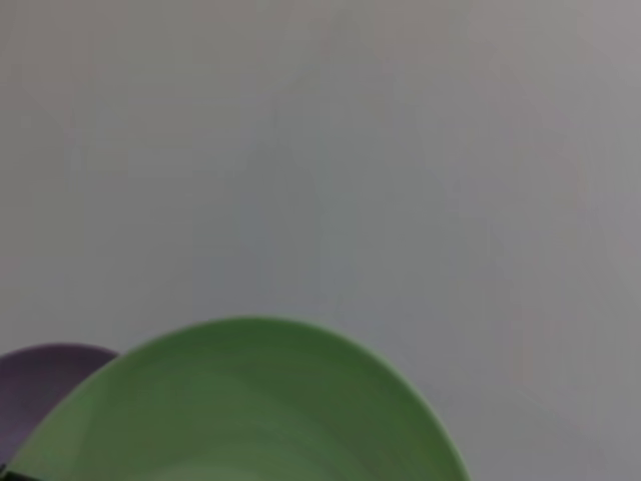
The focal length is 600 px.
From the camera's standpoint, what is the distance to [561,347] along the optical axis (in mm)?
541

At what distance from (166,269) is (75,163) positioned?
0.176m

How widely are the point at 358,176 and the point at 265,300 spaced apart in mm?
167

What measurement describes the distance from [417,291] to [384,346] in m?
0.064

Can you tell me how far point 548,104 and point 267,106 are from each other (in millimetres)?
311

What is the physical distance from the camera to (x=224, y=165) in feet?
2.252

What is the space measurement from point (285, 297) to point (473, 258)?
0.189 meters

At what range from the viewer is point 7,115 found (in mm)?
709

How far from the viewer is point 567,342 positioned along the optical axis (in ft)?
1.779

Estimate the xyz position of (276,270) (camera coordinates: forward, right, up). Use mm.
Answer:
(622, -52, -29)

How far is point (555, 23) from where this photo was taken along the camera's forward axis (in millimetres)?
691

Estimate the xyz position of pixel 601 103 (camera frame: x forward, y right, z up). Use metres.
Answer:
(0.642, 0.287, 0.145)

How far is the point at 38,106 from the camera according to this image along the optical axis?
716 mm

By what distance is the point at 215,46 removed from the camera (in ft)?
2.446

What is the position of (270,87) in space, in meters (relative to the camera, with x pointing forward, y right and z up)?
(0.721, -0.067, 0.183)

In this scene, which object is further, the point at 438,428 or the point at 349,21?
the point at 349,21

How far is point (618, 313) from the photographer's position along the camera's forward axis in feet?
1.790

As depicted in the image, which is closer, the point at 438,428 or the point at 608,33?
the point at 438,428

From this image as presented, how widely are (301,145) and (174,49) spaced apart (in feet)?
0.693

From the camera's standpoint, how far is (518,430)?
1.694 ft
